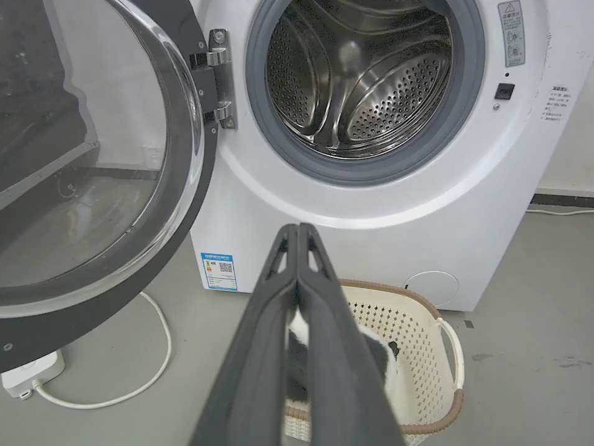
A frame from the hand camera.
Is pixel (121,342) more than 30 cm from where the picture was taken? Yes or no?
Yes

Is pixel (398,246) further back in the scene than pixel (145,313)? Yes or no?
No

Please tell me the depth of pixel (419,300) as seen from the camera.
52.0 cm

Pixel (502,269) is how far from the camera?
79.1 cm

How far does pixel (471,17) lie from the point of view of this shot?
36.2 cm

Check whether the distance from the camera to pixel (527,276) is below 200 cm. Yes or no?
Yes

